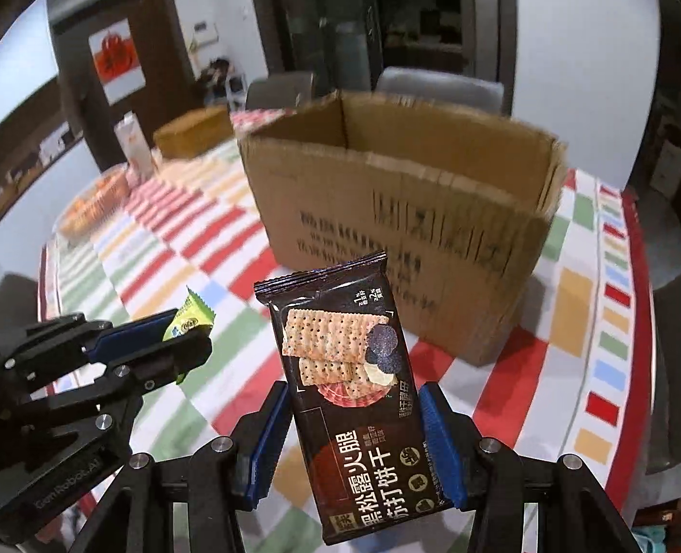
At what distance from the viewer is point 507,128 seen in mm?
205

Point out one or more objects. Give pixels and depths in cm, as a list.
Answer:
- dark cracker packet [351,399]: 10.6 cm

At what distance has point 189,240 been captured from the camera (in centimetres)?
41.5

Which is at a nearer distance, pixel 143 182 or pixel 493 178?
pixel 493 178

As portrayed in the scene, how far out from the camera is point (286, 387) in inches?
4.37

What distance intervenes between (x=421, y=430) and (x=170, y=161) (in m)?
0.943

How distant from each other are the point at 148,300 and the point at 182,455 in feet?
0.731

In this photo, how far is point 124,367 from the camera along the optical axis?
0.097 metres

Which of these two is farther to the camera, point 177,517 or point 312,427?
point 177,517

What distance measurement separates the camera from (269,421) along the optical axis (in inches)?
3.45

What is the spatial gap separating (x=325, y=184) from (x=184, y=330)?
0.123 m

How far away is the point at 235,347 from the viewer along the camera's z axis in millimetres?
273

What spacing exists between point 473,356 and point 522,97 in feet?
4.222

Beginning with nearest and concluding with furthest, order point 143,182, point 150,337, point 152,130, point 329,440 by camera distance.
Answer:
1. point 329,440
2. point 150,337
3. point 143,182
4. point 152,130

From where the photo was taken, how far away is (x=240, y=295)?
31.9cm

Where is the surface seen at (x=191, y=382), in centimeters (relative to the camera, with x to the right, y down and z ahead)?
(-14.7, 10.0, 25.2)

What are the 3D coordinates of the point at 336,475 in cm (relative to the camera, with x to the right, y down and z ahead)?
(-0.2, 7.4, 9.4)

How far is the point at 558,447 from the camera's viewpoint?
15.9cm
